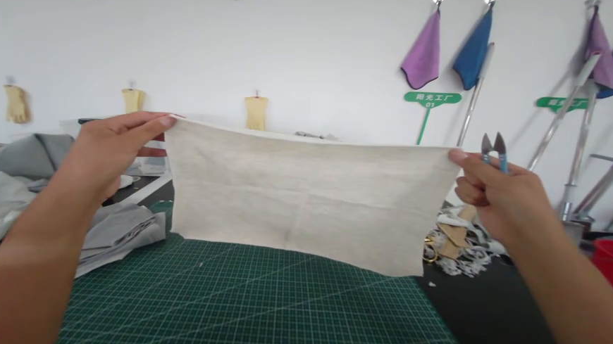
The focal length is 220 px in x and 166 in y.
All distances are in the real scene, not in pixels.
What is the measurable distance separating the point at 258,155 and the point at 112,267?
0.409 m

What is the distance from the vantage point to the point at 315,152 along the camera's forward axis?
30.0 cm

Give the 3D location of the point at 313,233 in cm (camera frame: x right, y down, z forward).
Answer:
(0.8, 13.0, 38.6)

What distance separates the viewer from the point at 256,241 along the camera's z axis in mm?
401

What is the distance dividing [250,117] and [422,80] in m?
1.014

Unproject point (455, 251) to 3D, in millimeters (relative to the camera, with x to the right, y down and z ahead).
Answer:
(300, 210, 529)

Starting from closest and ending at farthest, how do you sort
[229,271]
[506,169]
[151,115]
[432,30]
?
[151,115] → [506,169] → [229,271] → [432,30]

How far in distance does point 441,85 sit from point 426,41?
1.068 feet

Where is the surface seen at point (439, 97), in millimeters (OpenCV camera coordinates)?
(787, -596, 1326)

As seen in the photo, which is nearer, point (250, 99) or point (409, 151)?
point (409, 151)

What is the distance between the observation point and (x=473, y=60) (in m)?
1.177

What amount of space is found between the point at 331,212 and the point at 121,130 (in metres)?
0.319

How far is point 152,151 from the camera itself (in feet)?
0.861

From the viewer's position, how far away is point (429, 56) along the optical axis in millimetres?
1126

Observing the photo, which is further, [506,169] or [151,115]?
[506,169]

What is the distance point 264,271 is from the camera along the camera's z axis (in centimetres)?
43.4

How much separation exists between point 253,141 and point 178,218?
0.687 feet

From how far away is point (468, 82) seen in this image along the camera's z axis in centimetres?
125.8

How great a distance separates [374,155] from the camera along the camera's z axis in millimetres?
314

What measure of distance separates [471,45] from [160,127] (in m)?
1.611

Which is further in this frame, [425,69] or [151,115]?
[425,69]

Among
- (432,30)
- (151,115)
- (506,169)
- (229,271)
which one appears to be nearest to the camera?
(151,115)

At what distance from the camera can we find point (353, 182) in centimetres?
33.0
